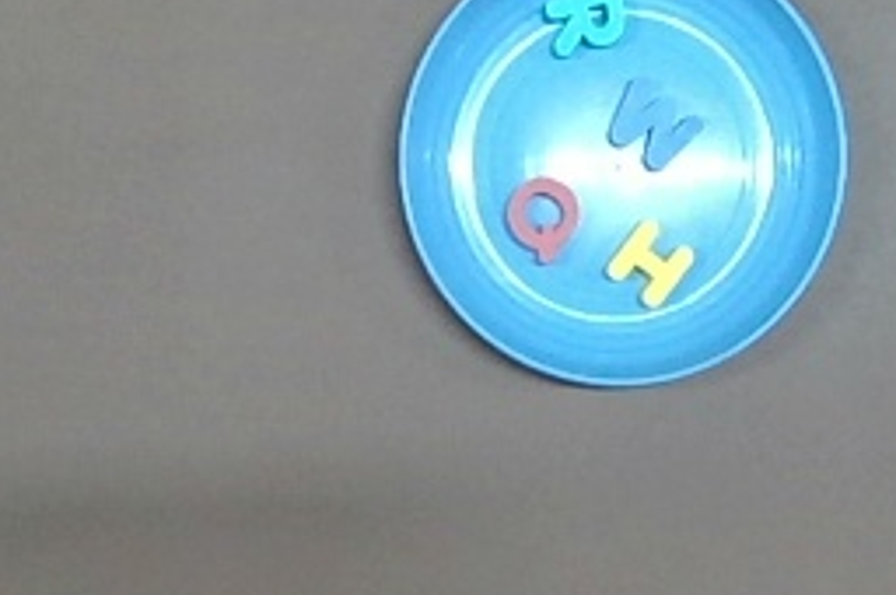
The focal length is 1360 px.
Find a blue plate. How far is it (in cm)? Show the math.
Pixel: (624, 127)
Edges: (400, 157), (845, 157)
Size in the image = 845 - 400 = 445 px
Actual size ~ 19.7 cm
Distance from the camera = focal length * actual size / size in the image = 1360 * 19.7 / 445 = 60.2 cm
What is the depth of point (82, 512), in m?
0.636
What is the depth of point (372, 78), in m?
0.612
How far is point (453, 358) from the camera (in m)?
0.630
